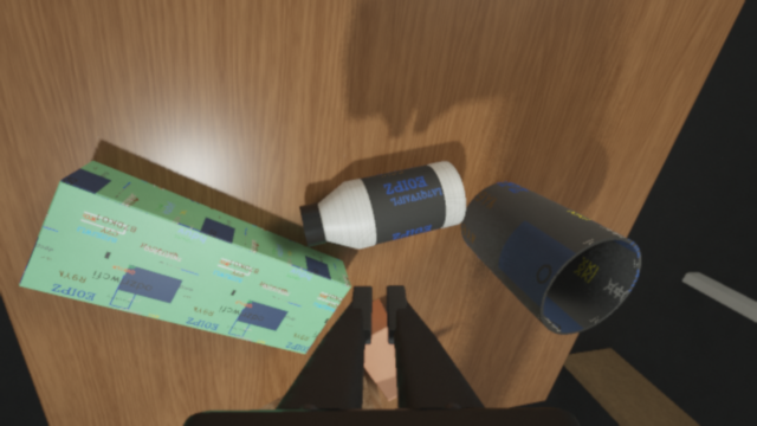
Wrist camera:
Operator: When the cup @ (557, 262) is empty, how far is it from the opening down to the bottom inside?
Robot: 4.2 in.
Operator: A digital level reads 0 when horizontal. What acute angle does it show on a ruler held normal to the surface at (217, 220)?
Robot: 0 degrees.
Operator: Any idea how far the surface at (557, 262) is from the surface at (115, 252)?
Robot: 10.5 in.
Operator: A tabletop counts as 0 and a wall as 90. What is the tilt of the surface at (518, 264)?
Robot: 89 degrees.
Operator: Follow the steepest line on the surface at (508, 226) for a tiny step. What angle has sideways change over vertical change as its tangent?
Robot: 1 degree.
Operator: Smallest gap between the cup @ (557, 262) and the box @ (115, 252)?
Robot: 4.4 in.
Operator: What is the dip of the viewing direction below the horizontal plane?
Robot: 60 degrees.
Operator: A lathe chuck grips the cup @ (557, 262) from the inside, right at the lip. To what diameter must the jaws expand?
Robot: 3.0 in.
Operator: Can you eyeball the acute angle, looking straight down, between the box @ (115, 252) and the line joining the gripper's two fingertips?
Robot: 35 degrees.
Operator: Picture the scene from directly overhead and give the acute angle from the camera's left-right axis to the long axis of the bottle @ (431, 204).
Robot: 6 degrees.
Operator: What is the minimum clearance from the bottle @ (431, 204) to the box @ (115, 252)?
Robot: 0.5 in.
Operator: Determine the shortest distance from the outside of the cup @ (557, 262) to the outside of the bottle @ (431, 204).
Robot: 1.1 in.
